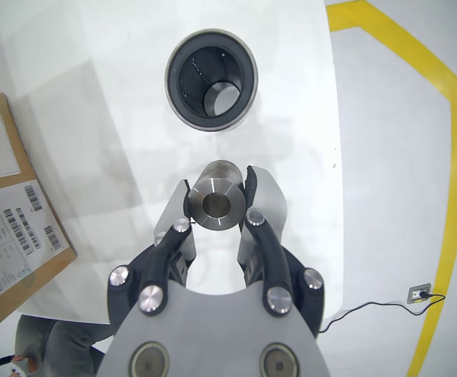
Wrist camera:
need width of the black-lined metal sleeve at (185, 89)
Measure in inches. 2.0 in
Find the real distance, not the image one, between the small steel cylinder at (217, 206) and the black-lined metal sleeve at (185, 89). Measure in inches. 3.0 in
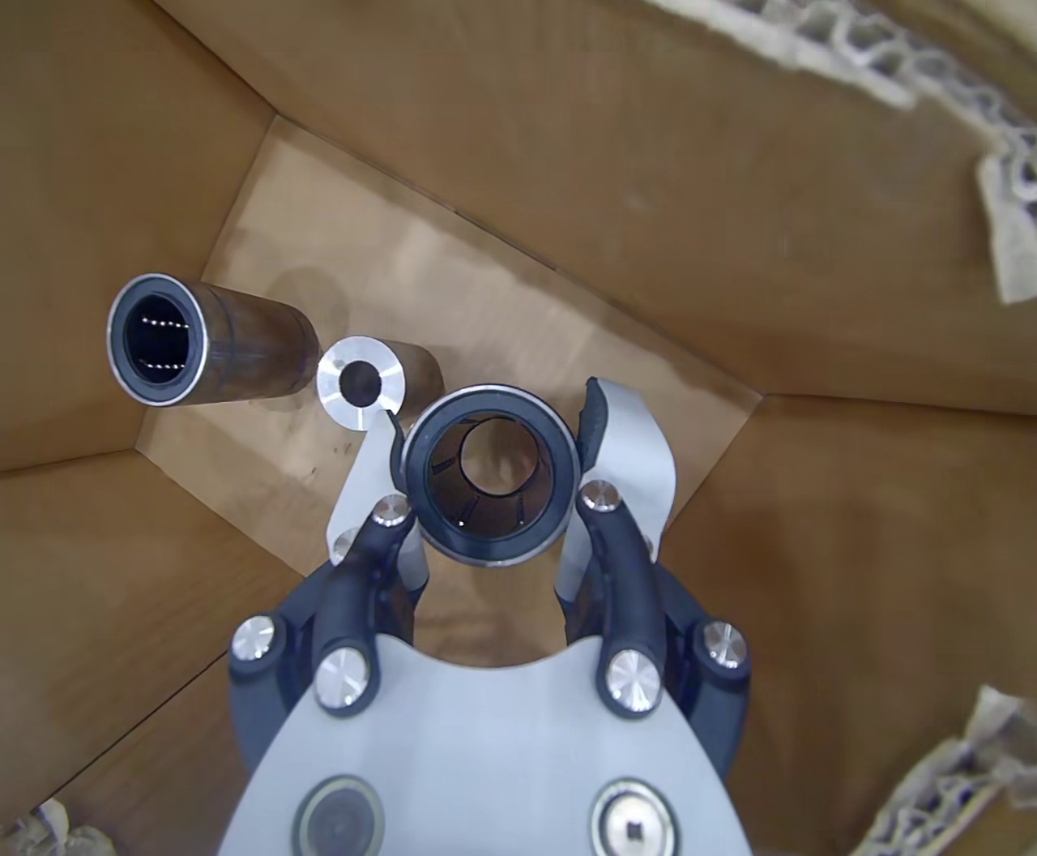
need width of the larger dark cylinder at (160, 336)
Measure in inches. 1.8 in
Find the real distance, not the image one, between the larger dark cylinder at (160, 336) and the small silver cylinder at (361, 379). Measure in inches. 3.5 in
